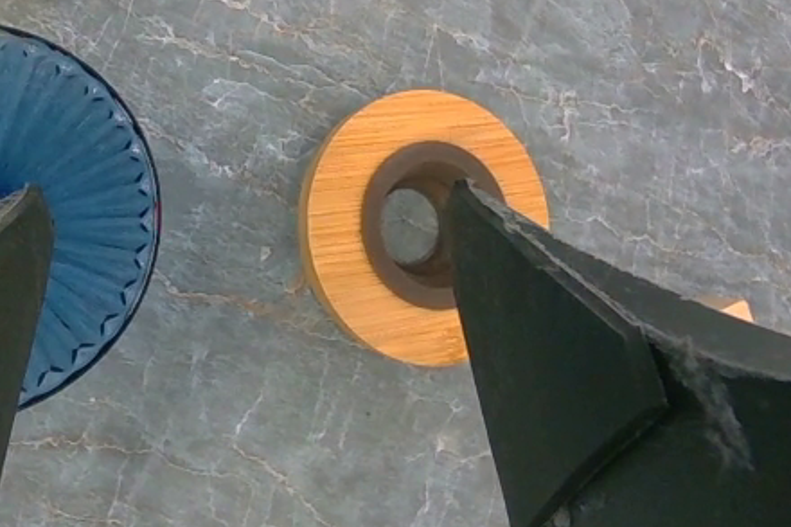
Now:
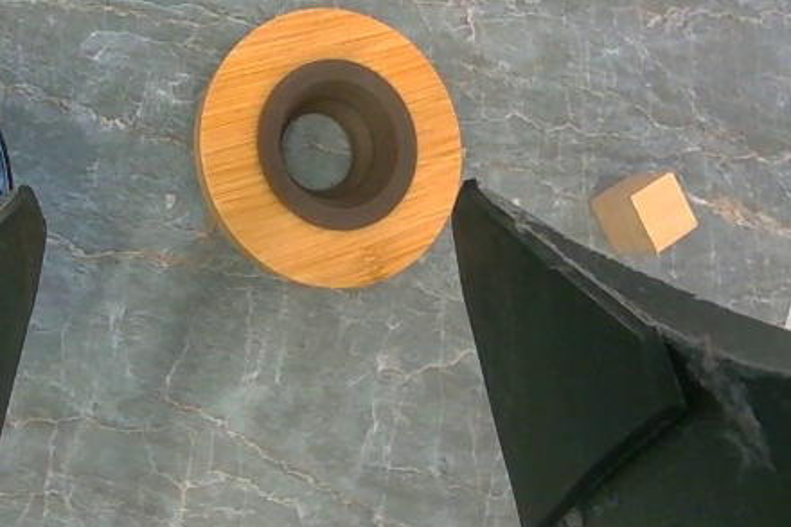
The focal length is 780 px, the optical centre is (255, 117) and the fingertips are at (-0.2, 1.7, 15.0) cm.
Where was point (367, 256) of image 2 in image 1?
[449, 337]
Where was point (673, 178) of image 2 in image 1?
[744, 306]
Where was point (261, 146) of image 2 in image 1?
[364, 215]
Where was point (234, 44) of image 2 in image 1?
[350, 112]
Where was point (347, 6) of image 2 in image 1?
[454, 90]
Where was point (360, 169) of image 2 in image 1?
[446, 250]
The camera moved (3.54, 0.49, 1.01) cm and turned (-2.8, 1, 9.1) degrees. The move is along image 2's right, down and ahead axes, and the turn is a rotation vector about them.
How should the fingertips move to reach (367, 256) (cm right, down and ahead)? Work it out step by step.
Same point in image 1: (449, 337)
Lens distortion: small
With the camera's turn undone = (449, 337) rotated by (2.8, -1, -9.1) degrees = (461, 264)
Shift in x = 461 - 367 = 94 px
Pixels from centre = 461 - 255 = 206 px
Depth = (focal length * move right - pixels from centre * move ahead) / shift = (780 * 3.54 - 206 * 1.01) / 94 = (2761.2 - 208.06) / 94 = 2553.14 / 94 = 27.2 cm
Right of the camera = (x - centre x) * depth / focal length = (367 - 255) * 27.2 / 780 = 3.9 cm
Down from the camera = (y - centre y) * depth / focal length = (256 - 117) * 27.2 / 780 = 4.8 cm
Offset = (right, down, depth) - fingertips = (3.9, 4.8, 27.2) - (-0.2, 1.7, 15.0) = (4.1, 3.1, 12.2) cm
Is that point where the fingertips would close? no
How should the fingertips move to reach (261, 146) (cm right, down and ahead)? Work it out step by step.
Same point in image 1: (364, 215)
Lens distortion: small
With the camera's turn undone = (364, 215) rotated by (2.8, -1, -9.1) degrees = (361, 159)
Shift in x = 361 - 261 = 100 px
Pixels from centre = 361 - 255 = 106 px
Depth = (focal length * move right - pixels from centre * move ahead) / shift = (780 * 3.54 - 106 * 1.01) / 100 = (2761.2 - 107.06) / 100 = 2654.14 / 100 = 26.5 cm
Right of the camera = (x - centre x) * depth / focal length = (261 - 255) * 26.5 / 780 = 0.2 cm
Down from the camera = (y - centre y) * depth / focal length = (146 - 117) * 26.5 / 780 = 1.0 cm
Offset = (right, down, depth) - fingertips = (0.2, 1.0, 26.5) - (-0.2, 1.7, 15.0) = (0.4, -0.7, 11.5) cm
Is that point where the fingertips would close? no
